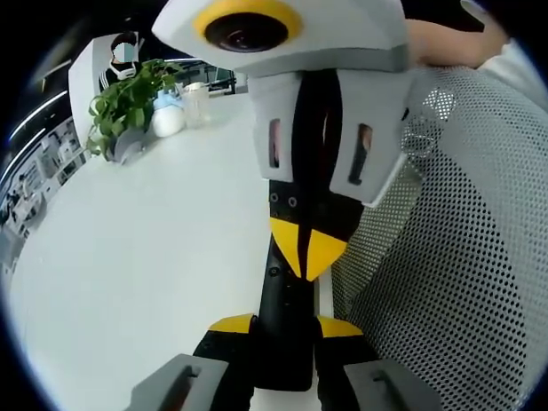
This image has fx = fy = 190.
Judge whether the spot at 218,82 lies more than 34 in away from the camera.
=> yes
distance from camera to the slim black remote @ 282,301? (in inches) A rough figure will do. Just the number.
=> 4
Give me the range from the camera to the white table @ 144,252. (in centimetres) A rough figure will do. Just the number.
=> 17
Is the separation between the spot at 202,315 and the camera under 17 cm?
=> yes
